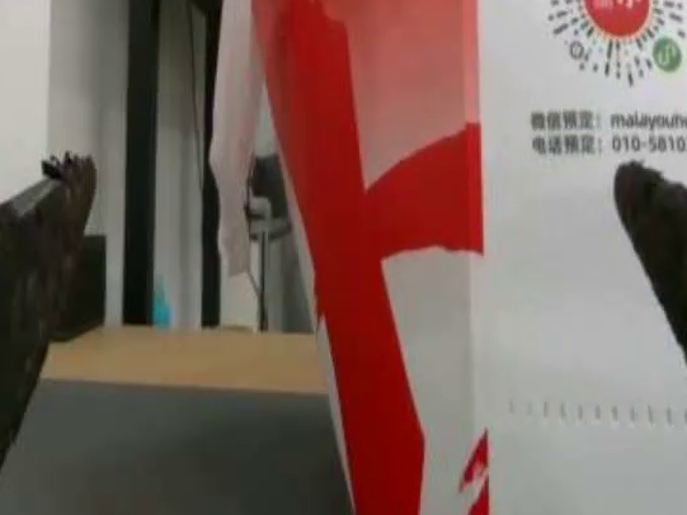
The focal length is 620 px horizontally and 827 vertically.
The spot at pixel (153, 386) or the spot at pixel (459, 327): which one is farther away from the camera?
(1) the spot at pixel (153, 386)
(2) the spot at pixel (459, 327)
1
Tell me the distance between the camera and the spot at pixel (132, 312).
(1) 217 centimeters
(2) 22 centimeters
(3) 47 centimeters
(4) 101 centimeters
4
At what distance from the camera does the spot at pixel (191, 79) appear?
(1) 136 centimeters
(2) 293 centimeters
1
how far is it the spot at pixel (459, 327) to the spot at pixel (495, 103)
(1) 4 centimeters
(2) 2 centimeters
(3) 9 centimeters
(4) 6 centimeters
4
